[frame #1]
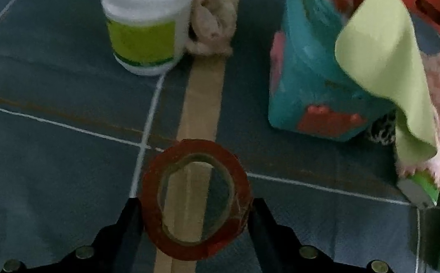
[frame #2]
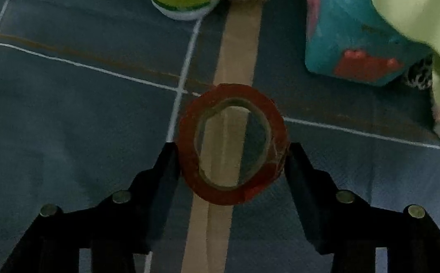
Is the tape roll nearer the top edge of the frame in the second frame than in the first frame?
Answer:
Yes
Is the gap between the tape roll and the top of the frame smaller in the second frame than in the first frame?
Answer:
Yes
